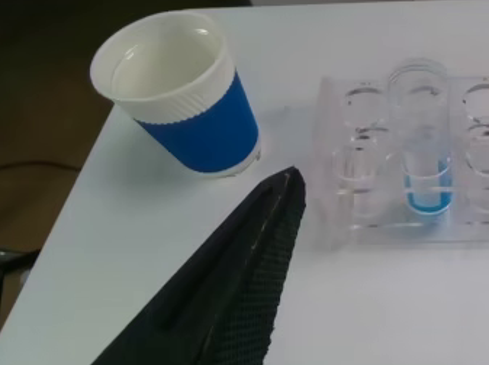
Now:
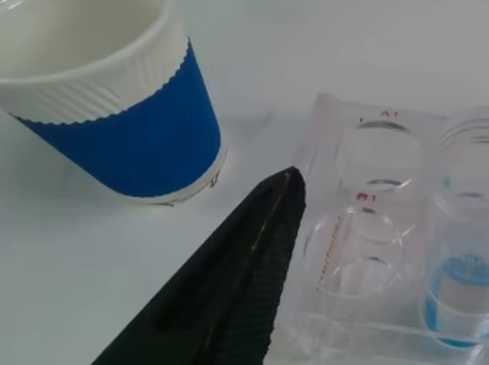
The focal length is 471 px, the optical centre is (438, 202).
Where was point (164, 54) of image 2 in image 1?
[224, 75]
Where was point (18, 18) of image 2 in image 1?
[136, 67]
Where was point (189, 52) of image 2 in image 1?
[235, 74]
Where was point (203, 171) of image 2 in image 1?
[250, 151]
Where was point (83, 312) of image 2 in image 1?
[193, 247]
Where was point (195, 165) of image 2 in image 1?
[243, 148]
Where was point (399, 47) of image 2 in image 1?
[365, 48]
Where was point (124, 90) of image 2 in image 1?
[206, 97]
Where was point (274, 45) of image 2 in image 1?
[277, 62]
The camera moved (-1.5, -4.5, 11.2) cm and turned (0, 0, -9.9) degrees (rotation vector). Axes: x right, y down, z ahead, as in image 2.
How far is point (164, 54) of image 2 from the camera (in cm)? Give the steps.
In image 1: (224, 75)
Lens distortion: small
Corrected for the turn = (224, 75) rotated by (0, 0, 9.9) degrees = (249, 40)
Shift in x = 249 - 164 = 85 px
Pixels from centre = 249 - 438 = -189 px
Depth = (focal length × move right - pixels from centre × move ahead) / shift = (471 × (-1.5) - (-189) × 11.2) / 85 = (-706.5 - (-2116.8)) / 85 = 1410.3 / 85 = 16.6 cm
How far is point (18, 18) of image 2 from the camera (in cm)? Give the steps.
In image 1: (136, 67)
Lens distortion: too large to triangulate
Estimated depth ≈ 16.4 cm
